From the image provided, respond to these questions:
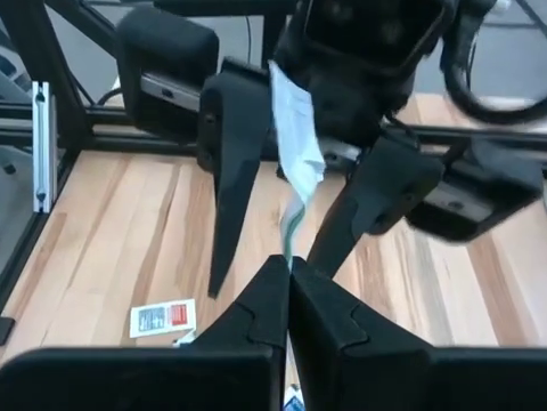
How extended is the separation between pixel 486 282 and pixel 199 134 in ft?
1.25

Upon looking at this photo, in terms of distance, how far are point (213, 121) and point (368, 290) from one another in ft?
0.99

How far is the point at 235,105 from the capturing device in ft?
0.47

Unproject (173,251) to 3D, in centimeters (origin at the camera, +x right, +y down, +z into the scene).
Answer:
(-11.2, 5.2, 40.8)

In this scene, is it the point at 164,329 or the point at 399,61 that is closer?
the point at 399,61

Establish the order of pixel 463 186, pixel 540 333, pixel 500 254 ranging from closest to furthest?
pixel 463 186 → pixel 540 333 → pixel 500 254

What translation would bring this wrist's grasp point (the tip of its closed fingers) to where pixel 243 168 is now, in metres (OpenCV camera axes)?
(-0.016, -0.033, 0.031)

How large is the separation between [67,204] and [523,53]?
2.87 m

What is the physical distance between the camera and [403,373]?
41 millimetres

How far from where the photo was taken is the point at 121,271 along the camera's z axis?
0.39 metres

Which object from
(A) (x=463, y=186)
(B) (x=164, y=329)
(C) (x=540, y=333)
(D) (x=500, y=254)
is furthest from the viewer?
(D) (x=500, y=254)

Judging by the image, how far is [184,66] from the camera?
0.15 meters

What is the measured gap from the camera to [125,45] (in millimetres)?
149

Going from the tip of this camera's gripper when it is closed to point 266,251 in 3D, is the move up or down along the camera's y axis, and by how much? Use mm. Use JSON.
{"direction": "down", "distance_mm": 33}

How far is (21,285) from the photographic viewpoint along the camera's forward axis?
36.8 cm

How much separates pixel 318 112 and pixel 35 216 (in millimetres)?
399

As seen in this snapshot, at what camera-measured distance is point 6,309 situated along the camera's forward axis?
35.1 centimetres

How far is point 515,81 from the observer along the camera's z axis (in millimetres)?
2217

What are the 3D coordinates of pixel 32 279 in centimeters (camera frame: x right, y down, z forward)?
(-25.5, 7.8, 37.4)

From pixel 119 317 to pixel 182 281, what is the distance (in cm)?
7.2

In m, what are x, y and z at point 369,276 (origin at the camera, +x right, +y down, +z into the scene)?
(0.104, 0.077, 0.408)

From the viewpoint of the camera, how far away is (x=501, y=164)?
0.499 ft

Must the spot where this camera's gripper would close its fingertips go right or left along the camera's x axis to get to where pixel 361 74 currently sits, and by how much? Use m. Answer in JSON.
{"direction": "right", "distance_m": 0.033}

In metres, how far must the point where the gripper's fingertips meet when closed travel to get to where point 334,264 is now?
0.03

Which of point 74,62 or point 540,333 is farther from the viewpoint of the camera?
point 74,62

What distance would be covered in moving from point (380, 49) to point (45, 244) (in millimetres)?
405

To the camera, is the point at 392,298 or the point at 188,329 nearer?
the point at 188,329
